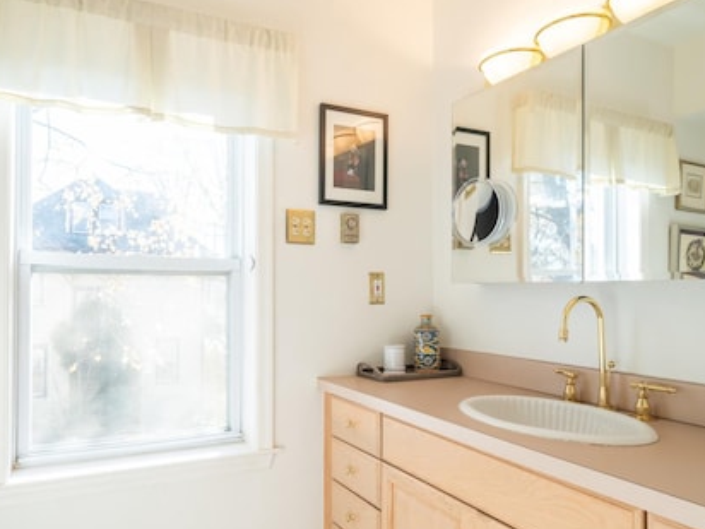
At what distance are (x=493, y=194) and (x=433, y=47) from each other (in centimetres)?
87

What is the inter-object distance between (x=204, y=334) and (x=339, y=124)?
101 centimetres

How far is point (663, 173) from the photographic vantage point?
1436 millimetres

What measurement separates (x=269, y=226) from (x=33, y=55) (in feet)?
3.08

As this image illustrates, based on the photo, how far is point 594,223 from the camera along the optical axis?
158 cm

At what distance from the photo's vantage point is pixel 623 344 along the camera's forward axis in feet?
5.30

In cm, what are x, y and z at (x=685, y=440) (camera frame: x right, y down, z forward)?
(77, 42, 126)

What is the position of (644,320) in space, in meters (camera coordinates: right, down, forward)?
(0.84, 0.17, 1.57)

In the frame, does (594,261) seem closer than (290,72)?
Yes

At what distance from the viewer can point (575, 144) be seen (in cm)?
164

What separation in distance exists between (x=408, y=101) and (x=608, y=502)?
175 centimetres

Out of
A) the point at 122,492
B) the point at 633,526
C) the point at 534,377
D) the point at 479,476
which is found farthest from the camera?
the point at 534,377

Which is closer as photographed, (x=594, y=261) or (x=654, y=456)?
(x=654, y=456)

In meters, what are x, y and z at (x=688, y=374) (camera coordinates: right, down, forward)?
(0.90, 0.31, 1.47)

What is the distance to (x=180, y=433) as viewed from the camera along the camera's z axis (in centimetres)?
174

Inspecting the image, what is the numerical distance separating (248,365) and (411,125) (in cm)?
127

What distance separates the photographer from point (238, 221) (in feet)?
6.27

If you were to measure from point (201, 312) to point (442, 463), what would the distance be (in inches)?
40.0

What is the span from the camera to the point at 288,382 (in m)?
1.88

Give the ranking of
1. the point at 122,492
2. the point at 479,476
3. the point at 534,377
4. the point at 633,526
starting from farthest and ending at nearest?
the point at 534,377, the point at 122,492, the point at 479,476, the point at 633,526

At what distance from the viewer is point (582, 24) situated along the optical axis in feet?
5.71

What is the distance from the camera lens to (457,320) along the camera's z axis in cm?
216
